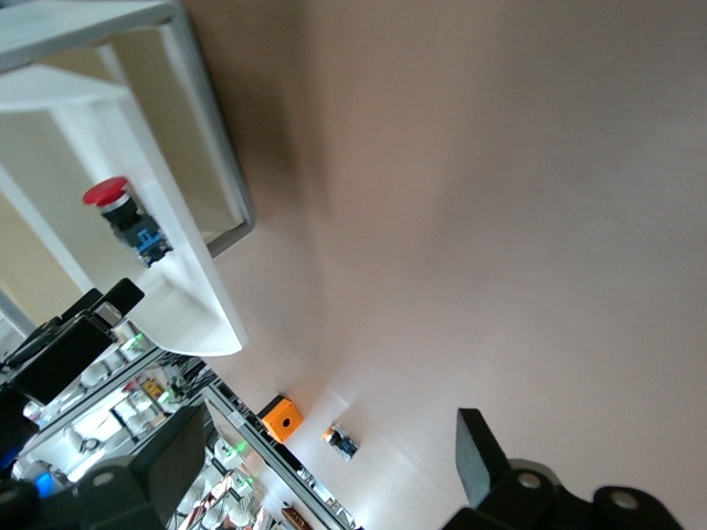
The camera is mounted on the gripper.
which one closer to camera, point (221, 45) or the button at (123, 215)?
button at (123, 215)
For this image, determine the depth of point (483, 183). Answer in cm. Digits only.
30.8
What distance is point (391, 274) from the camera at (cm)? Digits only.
45.1
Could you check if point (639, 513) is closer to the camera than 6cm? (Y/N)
N
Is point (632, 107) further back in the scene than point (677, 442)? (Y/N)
N
